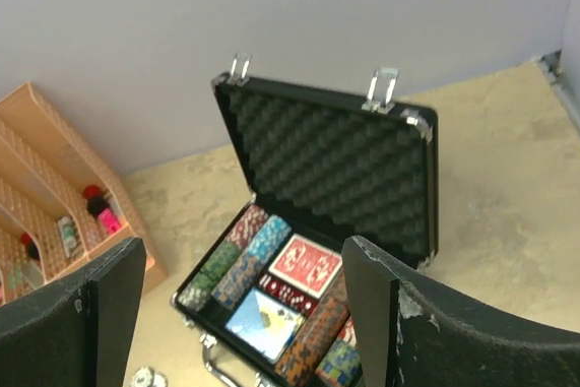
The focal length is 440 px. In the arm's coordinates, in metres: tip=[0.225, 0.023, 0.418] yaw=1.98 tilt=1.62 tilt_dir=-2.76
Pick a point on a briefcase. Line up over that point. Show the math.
Briefcase: pixel (336, 149)
Spot straight below the gripper: below the picture
Offset right in the picture ~ 0.005 m
Offset up in the picture ~ 0.285 m
Picture right, in the arm's axes = (cos(yaw), sin(yaw)) = (cos(1.98), sin(1.98)) = (-0.398, 0.917)
Picture up, in the arm's axes = (-sin(yaw), cos(yaw)) = (-0.917, -0.398)
Move = offset right * picture right + offset up * picture up = 0.005 * (-0.398, 0.917) + 0.285 * (-0.917, -0.398) = (-0.263, -0.109) m
Goal = tip + move = (0.225, 0.023) + (-0.263, -0.109) = (-0.038, -0.086) m
Distance to move = sqrt((-0.263)**2 + (-0.109)**2) = 0.285 m
Lined up before the move (within 0.02 m)? 0.285 >= 0.02, so no
